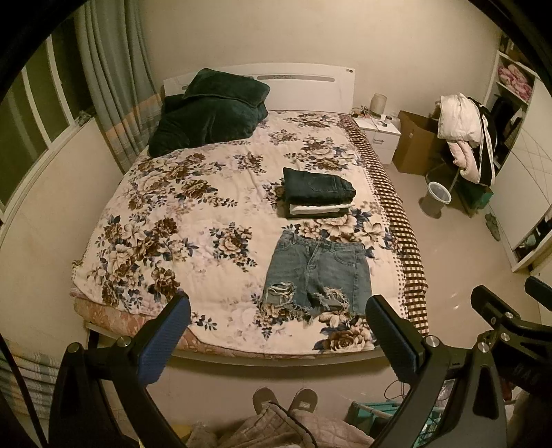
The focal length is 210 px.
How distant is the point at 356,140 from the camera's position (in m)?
1.337

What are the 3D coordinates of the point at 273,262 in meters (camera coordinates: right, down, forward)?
(-0.018, 0.107, 0.779)

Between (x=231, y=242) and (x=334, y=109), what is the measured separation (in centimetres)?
160.5

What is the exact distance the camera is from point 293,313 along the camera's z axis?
2.291ft

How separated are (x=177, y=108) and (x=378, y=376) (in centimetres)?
239.1

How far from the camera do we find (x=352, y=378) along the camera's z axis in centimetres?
88.1

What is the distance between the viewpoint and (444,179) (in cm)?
176.4

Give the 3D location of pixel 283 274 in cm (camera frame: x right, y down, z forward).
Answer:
(2.0, 14.8, 75.2)

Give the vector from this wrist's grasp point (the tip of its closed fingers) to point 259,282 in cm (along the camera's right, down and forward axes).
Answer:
(-6.8, 14.2, 61.5)

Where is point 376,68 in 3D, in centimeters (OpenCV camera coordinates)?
(89.8, -151.7, 132.6)

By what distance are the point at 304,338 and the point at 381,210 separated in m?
0.681

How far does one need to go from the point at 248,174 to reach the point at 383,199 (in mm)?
719

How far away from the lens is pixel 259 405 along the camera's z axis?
0.804 metres

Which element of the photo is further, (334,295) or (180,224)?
(180,224)

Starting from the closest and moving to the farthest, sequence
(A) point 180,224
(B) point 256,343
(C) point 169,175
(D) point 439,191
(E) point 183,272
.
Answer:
(B) point 256,343, (E) point 183,272, (A) point 180,224, (C) point 169,175, (D) point 439,191

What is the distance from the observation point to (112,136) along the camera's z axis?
106.3cm

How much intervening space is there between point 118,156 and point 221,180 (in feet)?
3.280

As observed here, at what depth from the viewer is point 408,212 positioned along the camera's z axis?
1575 millimetres

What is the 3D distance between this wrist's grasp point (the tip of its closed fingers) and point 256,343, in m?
0.618

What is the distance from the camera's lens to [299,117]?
1.557 meters

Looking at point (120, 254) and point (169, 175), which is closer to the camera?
point (120, 254)

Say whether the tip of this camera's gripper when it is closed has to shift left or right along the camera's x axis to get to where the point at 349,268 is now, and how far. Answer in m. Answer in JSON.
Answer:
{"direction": "right", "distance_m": 0.269}

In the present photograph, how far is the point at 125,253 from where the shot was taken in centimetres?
79.1

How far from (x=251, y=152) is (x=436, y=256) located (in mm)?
1572

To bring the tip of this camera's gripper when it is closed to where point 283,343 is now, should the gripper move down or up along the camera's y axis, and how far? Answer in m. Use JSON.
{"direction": "down", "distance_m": 0.335}

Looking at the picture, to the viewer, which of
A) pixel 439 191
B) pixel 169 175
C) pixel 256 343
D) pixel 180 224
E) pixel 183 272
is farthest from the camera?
pixel 439 191

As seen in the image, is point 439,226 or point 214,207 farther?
point 439,226
